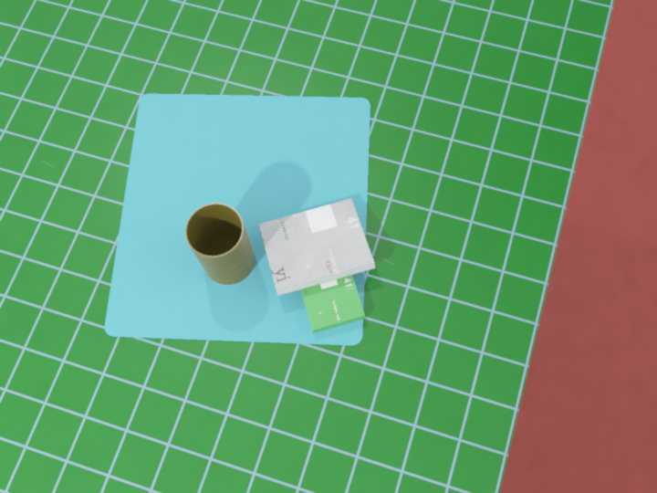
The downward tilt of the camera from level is 69°.
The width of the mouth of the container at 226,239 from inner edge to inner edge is 0.050 meters.
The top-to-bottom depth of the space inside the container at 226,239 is 0.079 meters.
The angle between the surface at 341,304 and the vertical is 90°.
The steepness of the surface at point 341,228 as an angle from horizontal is 12°.
